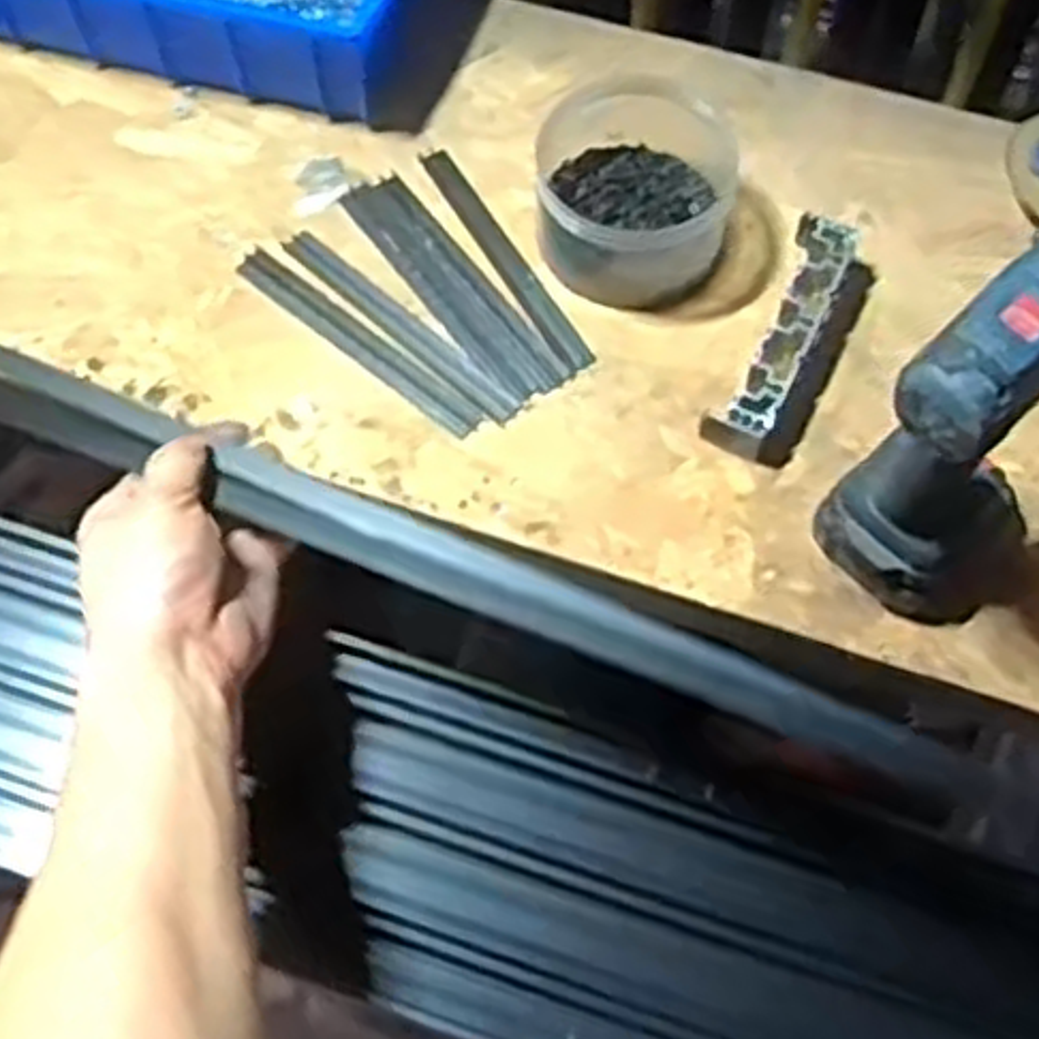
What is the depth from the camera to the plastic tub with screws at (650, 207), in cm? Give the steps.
Edge pixels: (637, 76), (637, 311)
Physical size across the line of sight ≈ 13.9 cm
Apparent size = 311 - 76 = 235 px
Focal length ≈ 1330 px
Depth = focal length * physical size / apparent size = 1330 * 13.9 / 235 = 78.7 cm
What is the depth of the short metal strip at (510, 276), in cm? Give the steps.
Edge pixels: (429, 152), (584, 371)
Physical size across the line of sight ≈ 16.2 cm
Apparent size = sqrt((584 - 429)^2 + (371 - 152)^2) = 268 px
Depth = focal length * physical size / apparent size = 1330 * 16.2 / 268 = 80.4 cm
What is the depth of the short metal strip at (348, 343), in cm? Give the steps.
Edge pixels: (244, 258), (477, 429)
Physical size across the line of sight ≈ 16.7 cm
Apparent size = sqrt((477 - 244)^2 + (429 - 258)^2) = 289 px
Depth = focal length * physical size / apparent size = 1330 * 16.7 / 289 = 76.9 cm
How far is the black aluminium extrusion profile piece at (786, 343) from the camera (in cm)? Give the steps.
Edge pixels: (851, 222), (738, 456)
Physical size across the line of sight ≈ 14.7 cm
Apparent size = sqrt((851 - 738)^2 + (456 - 222)^2) = 260 px
Depth = focal length * physical size / apparent size = 1330 * 14.7 / 260 = 75.2 cm
